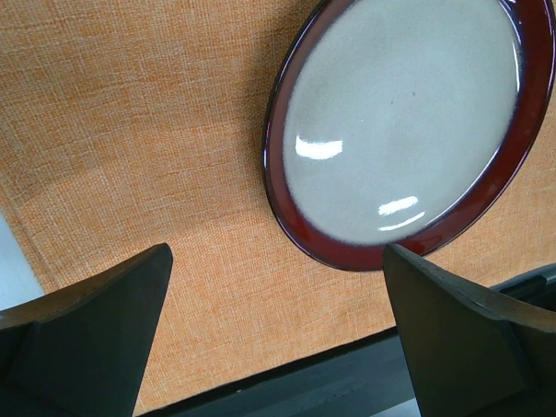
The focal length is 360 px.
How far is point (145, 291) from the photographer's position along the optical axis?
122 mm

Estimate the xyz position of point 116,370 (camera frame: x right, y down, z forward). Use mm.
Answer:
(-45, 45, 100)

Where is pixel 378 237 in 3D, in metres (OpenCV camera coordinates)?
(0.073, 0.021, 0.263)

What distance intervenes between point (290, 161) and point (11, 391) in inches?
6.57

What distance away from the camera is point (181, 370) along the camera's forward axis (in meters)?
0.26

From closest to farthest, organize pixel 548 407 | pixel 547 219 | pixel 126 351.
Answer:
1. pixel 548 407
2. pixel 126 351
3. pixel 547 219

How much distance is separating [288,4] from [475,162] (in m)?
0.17

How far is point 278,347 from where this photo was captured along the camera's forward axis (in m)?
0.28

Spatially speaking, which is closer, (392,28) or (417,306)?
(417,306)

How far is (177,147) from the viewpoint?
192 mm

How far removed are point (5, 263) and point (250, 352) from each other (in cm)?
17.0

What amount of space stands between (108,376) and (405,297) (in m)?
0.09

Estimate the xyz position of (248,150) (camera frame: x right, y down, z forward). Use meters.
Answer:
(-0.017, -0.033, 0.207)

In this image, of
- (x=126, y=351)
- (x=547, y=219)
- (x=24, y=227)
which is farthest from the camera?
(x=547, y=219)

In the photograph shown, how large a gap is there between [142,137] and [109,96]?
0.03 metres

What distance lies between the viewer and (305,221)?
230 millimetres

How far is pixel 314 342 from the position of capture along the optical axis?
0.29 meters

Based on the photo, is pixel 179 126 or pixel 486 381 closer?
pixel 486 381

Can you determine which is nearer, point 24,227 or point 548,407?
point 548,407

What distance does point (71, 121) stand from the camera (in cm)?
16.6

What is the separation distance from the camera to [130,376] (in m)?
0.11

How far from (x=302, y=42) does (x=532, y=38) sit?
0.15 m

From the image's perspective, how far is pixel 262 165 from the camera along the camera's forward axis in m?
0.19
